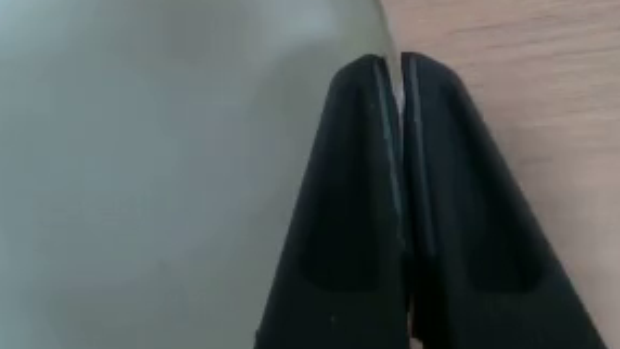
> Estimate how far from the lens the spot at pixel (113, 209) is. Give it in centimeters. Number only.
16.6
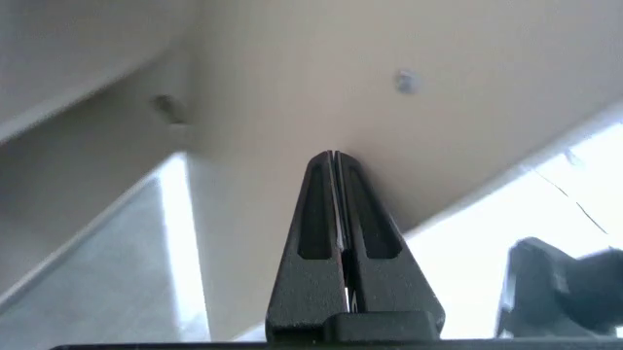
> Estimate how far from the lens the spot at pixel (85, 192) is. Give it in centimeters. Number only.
53.7
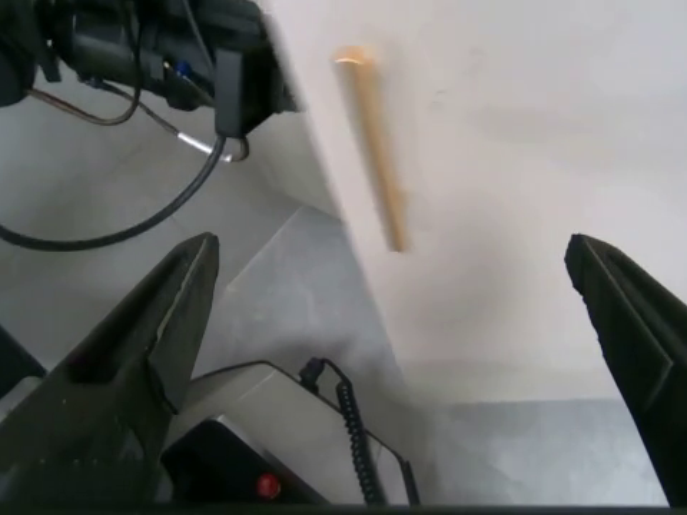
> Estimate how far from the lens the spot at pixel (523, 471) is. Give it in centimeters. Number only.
70.1
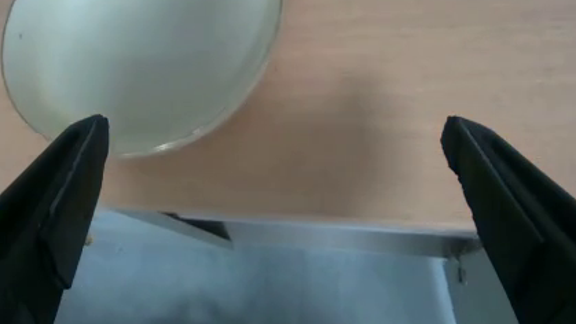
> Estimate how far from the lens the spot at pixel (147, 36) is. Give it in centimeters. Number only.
23.5
